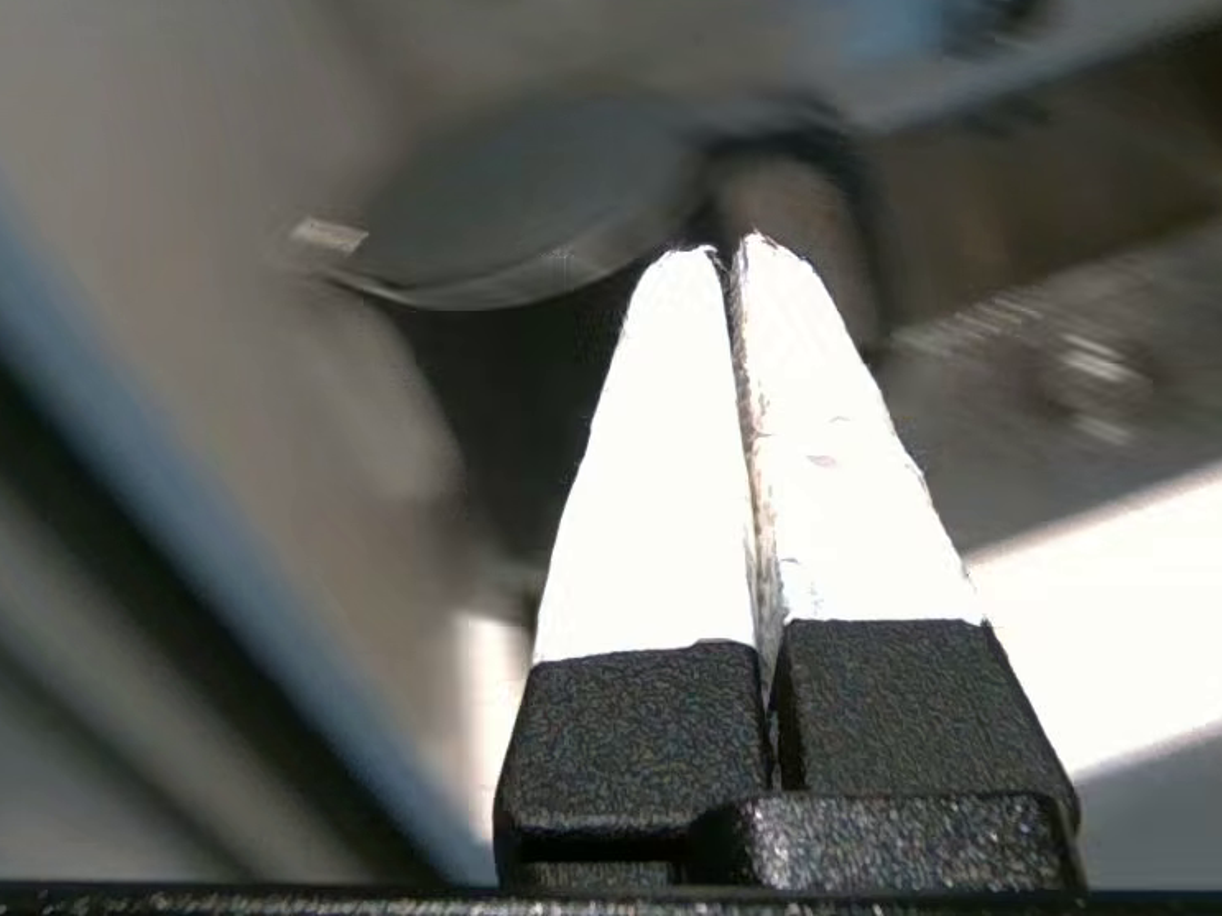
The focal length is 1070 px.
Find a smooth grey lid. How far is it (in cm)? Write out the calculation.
Location: (556, 181)
Edges: (352, 252), (698, 157)
Size in pixels = √((698 − 352)² + (252 − 157)²) = 359 px
Real size ≈ 12.1 cm
Depth = focal length × real size ÷ size in pixels = 1070 × 12.1 ÷ 359 = 36.1 cm
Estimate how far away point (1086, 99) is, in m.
0.794
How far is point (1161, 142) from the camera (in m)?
0.827
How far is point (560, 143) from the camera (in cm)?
37.4
